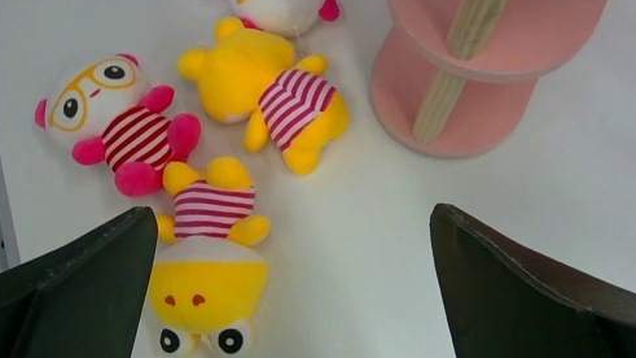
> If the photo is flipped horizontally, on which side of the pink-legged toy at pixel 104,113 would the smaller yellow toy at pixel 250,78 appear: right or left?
left
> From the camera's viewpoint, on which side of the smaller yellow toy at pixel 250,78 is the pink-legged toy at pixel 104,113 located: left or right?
left
